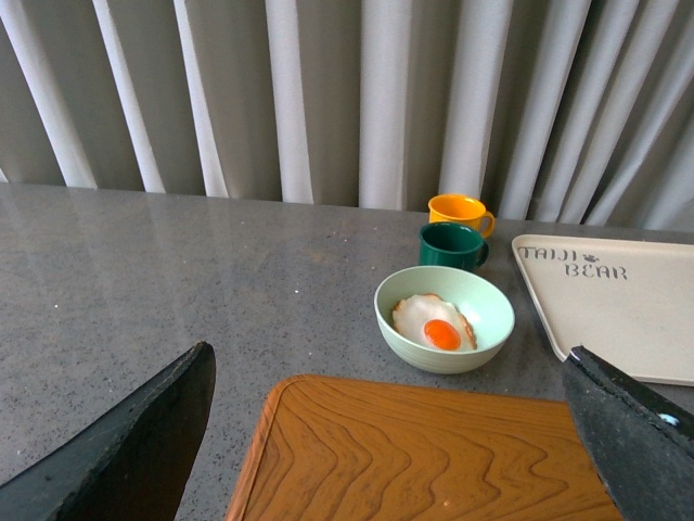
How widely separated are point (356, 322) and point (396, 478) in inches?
7.24

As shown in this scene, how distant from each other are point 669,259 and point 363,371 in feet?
1.559

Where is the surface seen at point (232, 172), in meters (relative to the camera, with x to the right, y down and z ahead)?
(-0.183, -0.152, 0.697)

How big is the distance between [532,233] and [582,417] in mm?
606

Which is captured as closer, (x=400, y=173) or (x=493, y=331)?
(x=493, y=331)

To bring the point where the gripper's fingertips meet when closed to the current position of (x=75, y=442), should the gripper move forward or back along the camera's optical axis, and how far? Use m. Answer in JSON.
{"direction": "back", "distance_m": 0.034}

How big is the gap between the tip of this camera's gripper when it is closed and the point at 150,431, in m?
0.051

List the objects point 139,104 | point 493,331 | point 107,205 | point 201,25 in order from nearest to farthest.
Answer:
point 493,331
point 201,25
point 139,104
point 107,205

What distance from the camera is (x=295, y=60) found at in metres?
0.572

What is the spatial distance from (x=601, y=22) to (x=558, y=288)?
32.3 centimetres

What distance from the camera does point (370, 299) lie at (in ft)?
1.638

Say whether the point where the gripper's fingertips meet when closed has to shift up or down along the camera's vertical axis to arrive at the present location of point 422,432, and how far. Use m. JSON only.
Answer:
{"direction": "down", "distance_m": 0.108}

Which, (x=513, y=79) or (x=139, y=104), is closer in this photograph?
(x=513, y=79)

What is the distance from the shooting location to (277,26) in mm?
556

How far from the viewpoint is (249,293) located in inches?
19.85

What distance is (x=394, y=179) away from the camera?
0.667 m

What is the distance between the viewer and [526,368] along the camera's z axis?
412 millimetres

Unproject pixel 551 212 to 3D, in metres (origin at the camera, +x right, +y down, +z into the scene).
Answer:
(0.322, -0.085, 0.677)

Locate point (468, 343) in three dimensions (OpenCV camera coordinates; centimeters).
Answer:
(12.0, 7.5, 42.1)

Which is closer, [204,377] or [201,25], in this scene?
[204,377]

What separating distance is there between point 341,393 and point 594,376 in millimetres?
296

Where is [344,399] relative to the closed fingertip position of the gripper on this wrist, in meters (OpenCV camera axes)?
(-0.010, 0.090, 0.259)

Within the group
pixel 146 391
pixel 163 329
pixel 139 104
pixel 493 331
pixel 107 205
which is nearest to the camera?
pixel 146 391

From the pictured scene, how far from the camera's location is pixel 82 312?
473mm

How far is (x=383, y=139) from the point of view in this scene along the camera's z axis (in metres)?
0.632

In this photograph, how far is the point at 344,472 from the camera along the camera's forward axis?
1.006ft

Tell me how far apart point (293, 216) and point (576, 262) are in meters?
0.409
